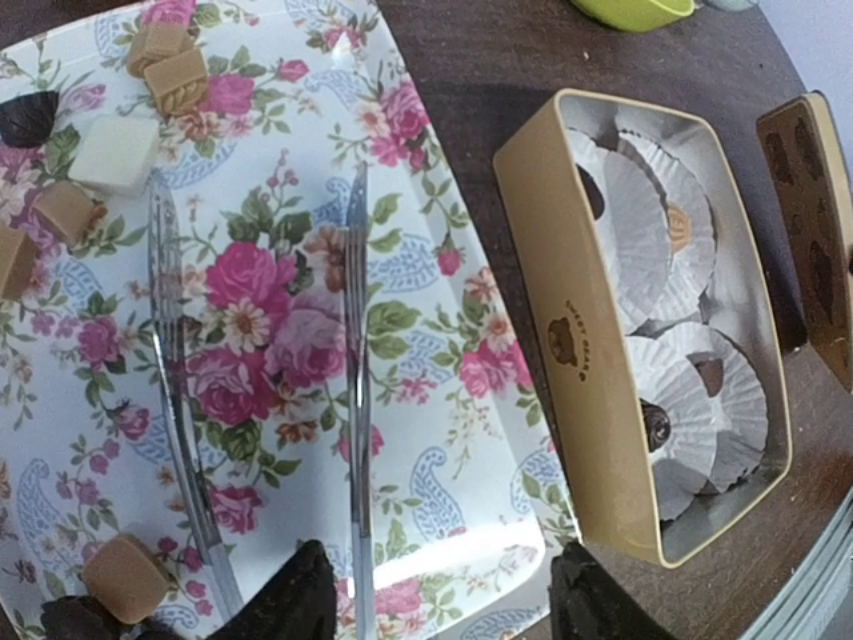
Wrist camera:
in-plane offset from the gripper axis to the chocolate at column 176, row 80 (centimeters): 9.7 to the left / 11.7 up
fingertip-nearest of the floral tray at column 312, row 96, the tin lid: floral tray
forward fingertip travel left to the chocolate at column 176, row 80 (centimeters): 8.8
